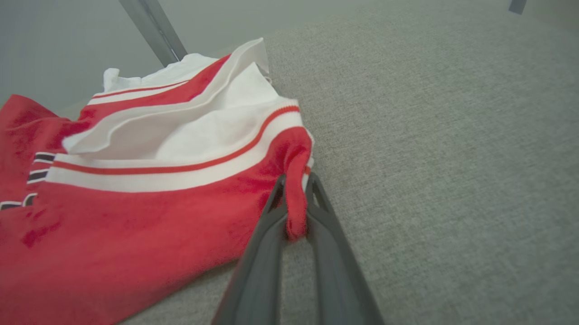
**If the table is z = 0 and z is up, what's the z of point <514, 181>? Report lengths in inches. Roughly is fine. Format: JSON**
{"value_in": 0}

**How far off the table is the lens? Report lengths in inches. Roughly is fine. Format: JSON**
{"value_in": 4}

